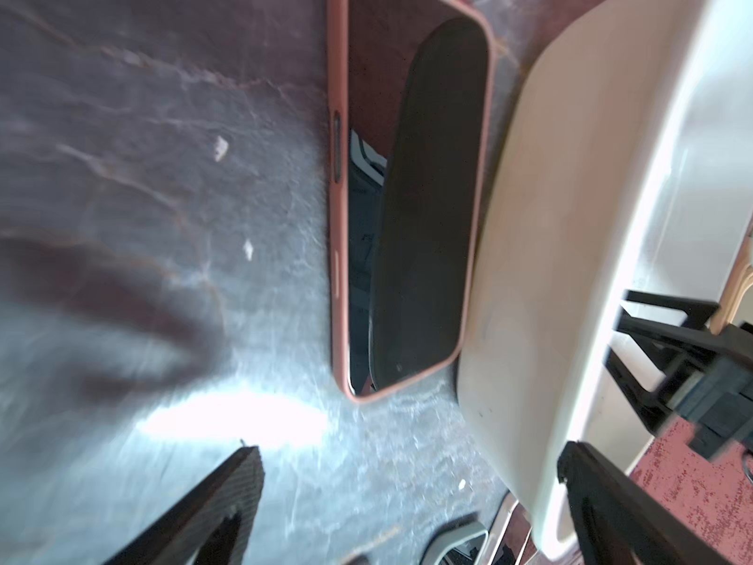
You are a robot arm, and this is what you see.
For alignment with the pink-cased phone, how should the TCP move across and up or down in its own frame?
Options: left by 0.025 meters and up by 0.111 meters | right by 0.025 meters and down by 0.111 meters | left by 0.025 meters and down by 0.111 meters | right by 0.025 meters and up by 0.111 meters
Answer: left by 0.025 meters and up by 0.111 meters
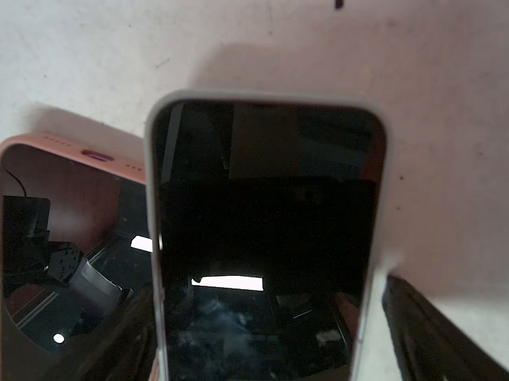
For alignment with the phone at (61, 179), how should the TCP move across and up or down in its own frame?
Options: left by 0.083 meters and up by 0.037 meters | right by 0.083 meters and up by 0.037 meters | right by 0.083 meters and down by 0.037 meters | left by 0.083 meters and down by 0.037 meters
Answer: left by 0.083 meters and up by 0.037 meters
